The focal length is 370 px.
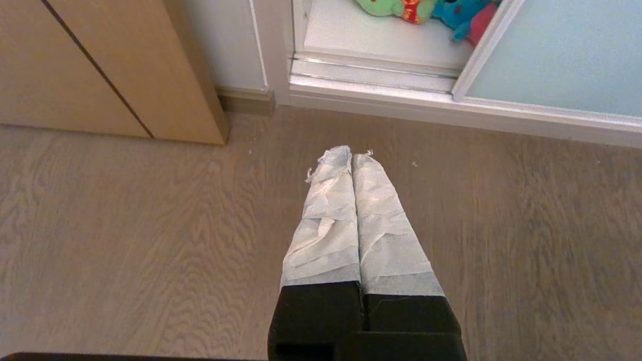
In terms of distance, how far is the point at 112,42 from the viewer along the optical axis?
20.32 inches

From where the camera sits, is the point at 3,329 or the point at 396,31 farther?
the point at 396,31

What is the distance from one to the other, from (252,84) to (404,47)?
36.3cm

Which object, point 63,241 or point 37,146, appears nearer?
point 63,241

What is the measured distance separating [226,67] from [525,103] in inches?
25.40

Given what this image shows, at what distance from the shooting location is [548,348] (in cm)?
68.6

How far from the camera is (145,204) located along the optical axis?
30.21 inches

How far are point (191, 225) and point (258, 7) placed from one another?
1.449 ft

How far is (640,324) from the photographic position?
2.327 ft

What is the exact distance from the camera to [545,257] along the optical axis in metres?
0.755

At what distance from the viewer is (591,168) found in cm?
84.3

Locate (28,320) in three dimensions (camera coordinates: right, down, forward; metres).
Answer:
(-0.552, 0.265, 0.673)

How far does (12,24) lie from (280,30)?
39.5 centimetres

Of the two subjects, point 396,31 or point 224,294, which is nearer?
point 224,294

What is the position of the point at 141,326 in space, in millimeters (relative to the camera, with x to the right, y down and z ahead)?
(-337, 273, 675)

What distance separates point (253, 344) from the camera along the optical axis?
2.200 ft

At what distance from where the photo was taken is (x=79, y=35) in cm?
50.6

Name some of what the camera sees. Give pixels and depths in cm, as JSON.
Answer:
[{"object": "blue plush toy", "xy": [462, 5], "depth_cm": 80.9}, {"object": "wooden floor", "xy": [92, 239], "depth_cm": 73.5}]
